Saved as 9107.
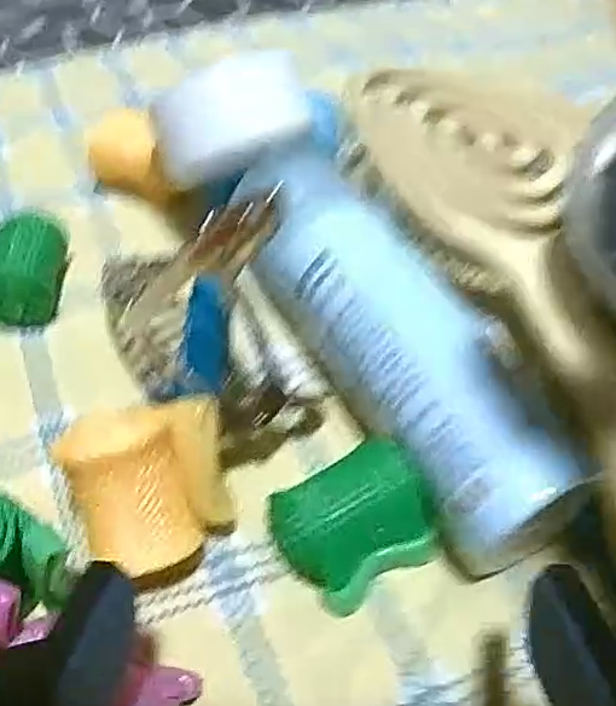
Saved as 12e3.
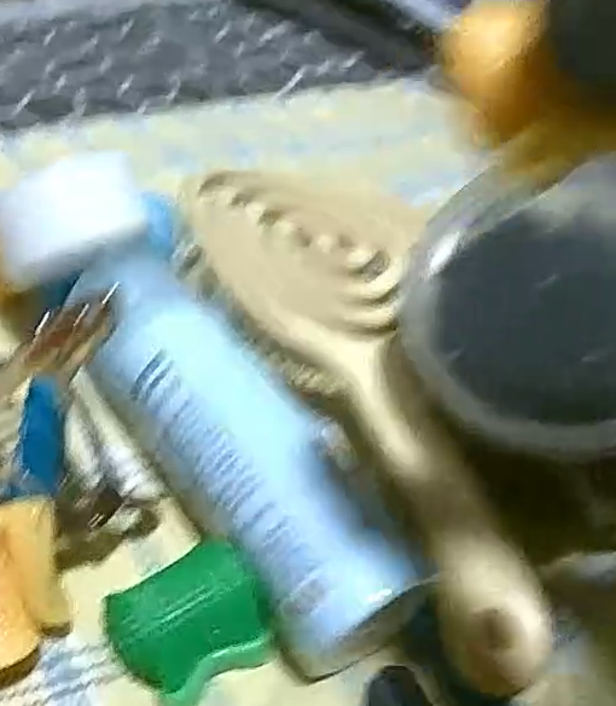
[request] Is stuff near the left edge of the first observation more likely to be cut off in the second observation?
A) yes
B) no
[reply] A
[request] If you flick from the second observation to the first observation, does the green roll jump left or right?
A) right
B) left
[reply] A
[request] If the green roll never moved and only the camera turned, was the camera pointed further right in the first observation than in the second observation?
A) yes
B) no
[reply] B
